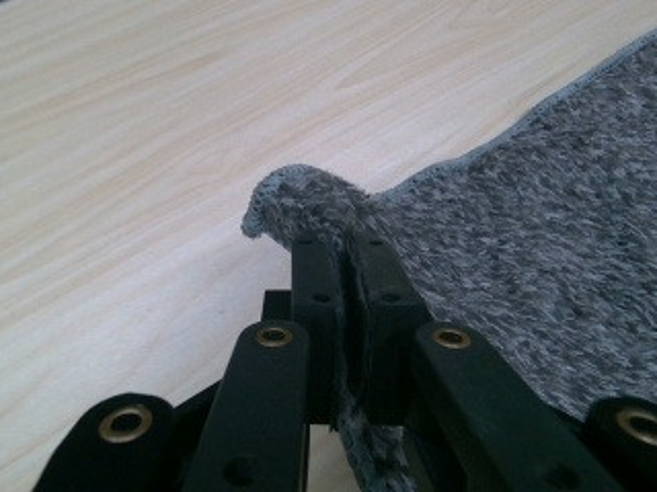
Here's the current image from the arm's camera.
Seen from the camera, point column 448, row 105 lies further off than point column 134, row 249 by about 35 millimeters.
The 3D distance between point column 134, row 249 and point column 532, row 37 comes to 226 millimeters.
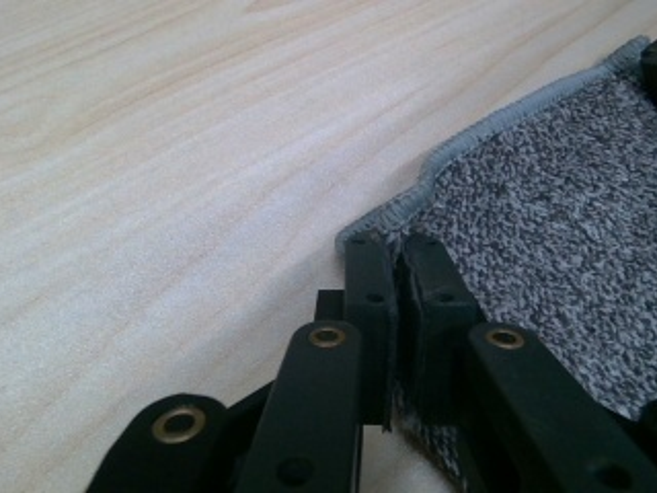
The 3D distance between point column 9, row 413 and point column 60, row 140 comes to 71 millimeters.
